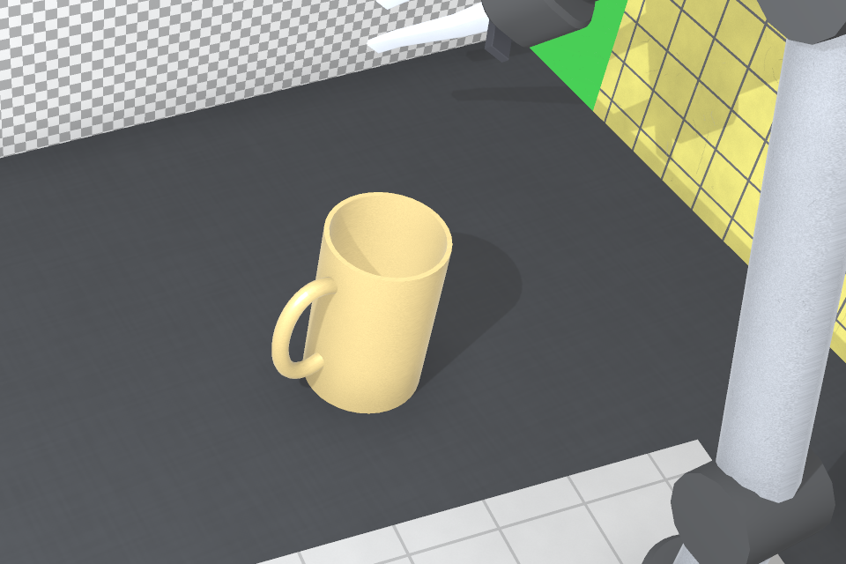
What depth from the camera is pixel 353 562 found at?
2.583ft

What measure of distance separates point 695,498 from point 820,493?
6.2 centimetres

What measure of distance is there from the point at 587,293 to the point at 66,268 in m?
0.348

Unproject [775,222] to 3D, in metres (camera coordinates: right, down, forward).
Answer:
(0.154, -0.026, 0.620)

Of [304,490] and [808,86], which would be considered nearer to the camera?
[808,86]

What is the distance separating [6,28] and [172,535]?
0.349m

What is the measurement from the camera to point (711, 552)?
71.2 cm

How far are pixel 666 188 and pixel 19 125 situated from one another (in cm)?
47.2

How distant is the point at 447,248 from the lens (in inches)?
32.05

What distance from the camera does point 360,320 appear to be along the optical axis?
31.94 inches

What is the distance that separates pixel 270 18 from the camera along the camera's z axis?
1023mm

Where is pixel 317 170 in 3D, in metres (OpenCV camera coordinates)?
(-0.076, -0.080, 1.020)

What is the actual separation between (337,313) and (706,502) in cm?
23.9

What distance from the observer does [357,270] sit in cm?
78.9

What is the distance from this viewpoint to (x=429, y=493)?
83.2cm

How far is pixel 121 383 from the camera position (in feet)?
2.795

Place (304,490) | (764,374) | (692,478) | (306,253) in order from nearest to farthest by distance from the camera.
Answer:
1. (764,374)
2. (692,478)
3. (304,490)
4. (306,253)

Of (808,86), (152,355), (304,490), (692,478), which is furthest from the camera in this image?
(152,355)

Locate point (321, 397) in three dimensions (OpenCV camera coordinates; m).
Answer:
(-0.062, 0.070, 0.870)

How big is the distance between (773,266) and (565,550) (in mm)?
258

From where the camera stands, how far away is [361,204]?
837 mm

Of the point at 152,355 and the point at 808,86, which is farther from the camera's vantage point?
the point at 152,355
